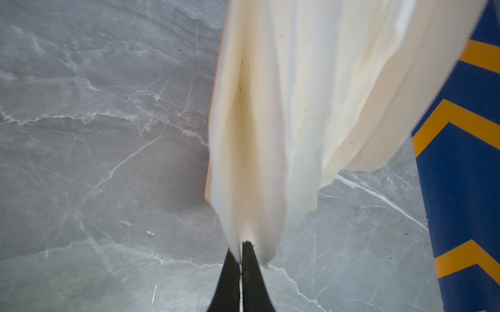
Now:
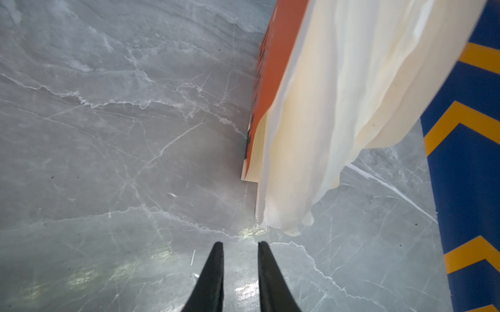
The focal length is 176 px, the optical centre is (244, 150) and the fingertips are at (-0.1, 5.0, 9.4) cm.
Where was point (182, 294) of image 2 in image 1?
out of view
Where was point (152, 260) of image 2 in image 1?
[102, 303]
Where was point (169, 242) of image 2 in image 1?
[124, 280]
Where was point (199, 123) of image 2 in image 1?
[158, 137]
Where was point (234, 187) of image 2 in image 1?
[202, 208]
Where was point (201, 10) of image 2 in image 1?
[157, 4]
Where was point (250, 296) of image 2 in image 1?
out of view
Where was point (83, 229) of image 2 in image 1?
[13, 273]
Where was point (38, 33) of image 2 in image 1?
out of view
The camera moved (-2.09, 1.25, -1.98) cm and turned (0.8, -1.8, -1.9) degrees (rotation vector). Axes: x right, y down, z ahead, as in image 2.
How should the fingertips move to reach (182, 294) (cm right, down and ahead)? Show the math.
In image 1: out of view, so can't triangulate
Depth by eye: about 14.1 cm
Right of the camera: about -4.9 cm
Down from the camera: about 10.8 cm
From the fingertips = (right, down, depth) - fingertips = (-4.9, 10.8, 14.1) - (-0.1, 5.0, 9.4) = (-4.8, 5.8, 4.7) cm
Is that point where the fingertips would close? no
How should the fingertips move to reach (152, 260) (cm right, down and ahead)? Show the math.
In image 1: (102, 303)
Lens distortion: small
Corrected for the turn = (102, 303) rotated by (-0.8, 1.8, 1.9) degrees = (104, 299)
Parallax in x = 104 - 152 = -48 px
Pixels from centre = 104 - 244 = -140 px
Depth = (focal length * move right - pixels from centre * move ahead) / parallax = (176 * (-2.09) - (-140) * (-1.98)) / (-48) = (-367.84 - 277.2) / (-48) = -645.04 / (-48) = 13.4 cm
Right of the camera: about -7.0 cm
Down from the camera: about 7.9 cm
From the fingertips = (right, down, depth) - fingertips = (-7.0, 7.9, 13.4) - (-0.1, 5.0, 9.4) = (-6.9, 2.9, 4.0) cm
Is that point where the fingertips would close? no
